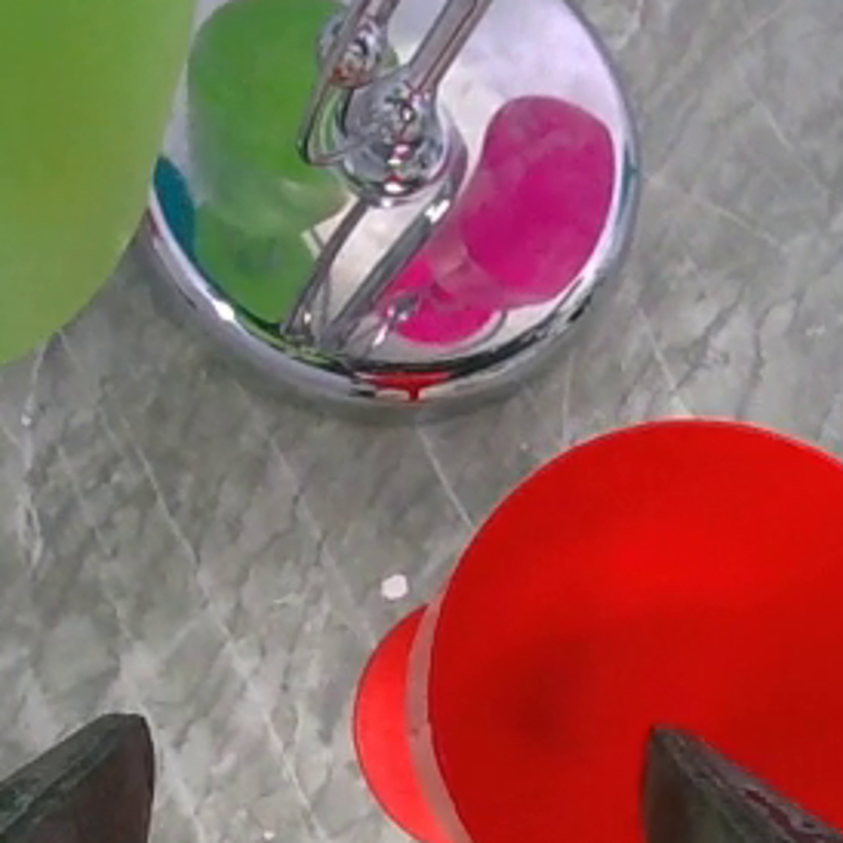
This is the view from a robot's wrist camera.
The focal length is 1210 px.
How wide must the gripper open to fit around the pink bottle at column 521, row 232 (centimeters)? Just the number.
3.8
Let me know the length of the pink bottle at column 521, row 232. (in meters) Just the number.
0.079
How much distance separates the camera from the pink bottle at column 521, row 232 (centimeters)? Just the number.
33.2
